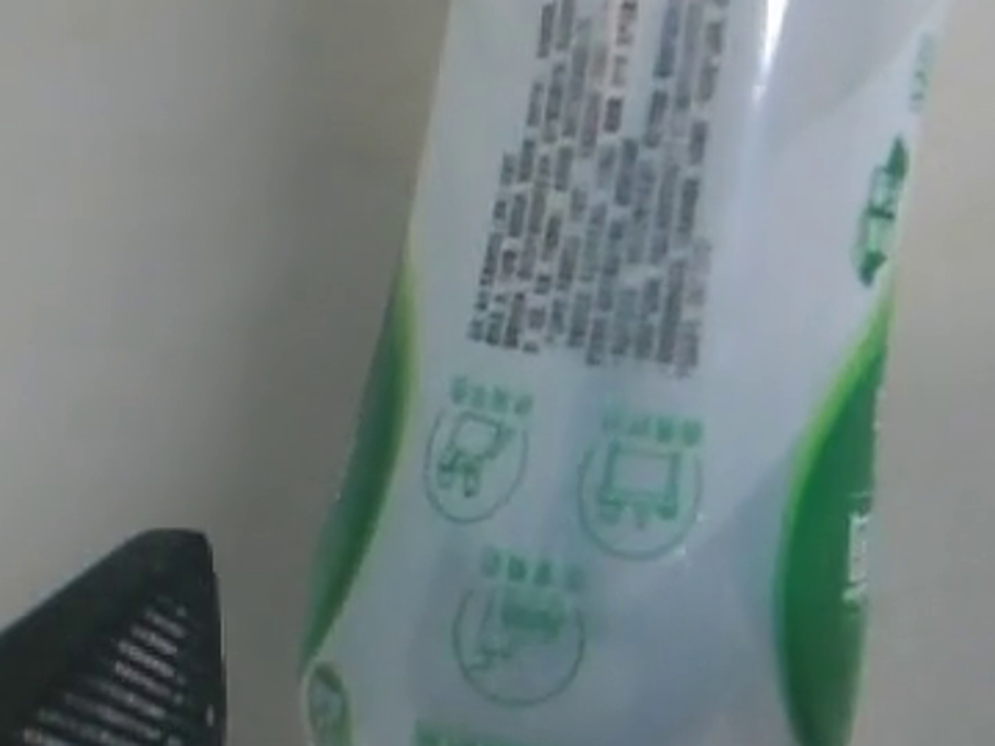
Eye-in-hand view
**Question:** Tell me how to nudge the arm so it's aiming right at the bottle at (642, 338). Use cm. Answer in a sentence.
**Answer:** Aligning the claw with the bottle at (642, 338) in the end effector's frame takes 0 cm to the left and 2 cm up.

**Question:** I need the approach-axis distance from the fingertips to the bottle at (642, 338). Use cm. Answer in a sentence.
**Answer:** In the gripper's forward direction, the gap from the tips to the bottle at (642, 338) measures 2 cm.

